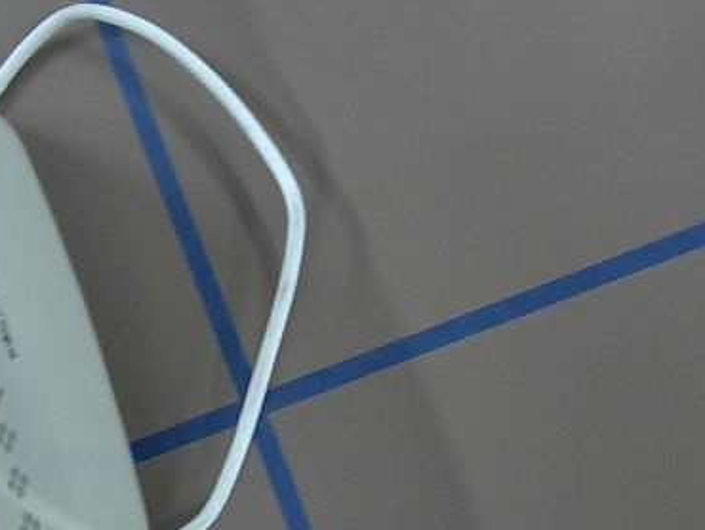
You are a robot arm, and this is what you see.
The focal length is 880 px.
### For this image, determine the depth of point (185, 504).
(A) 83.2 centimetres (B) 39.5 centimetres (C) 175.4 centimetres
(B) 39.5 centimetres

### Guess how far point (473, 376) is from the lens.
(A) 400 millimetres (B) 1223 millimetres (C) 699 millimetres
(A) 400 millimetres

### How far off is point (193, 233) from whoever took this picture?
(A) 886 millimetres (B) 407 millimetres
(B) 407 millimetres

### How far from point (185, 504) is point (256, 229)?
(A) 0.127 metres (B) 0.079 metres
(A) 0.127 metres

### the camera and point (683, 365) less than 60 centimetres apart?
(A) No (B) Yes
(B) Yes

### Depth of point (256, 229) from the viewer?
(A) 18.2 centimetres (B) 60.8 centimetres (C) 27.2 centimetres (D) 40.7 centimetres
(D) 40.7 centimetres

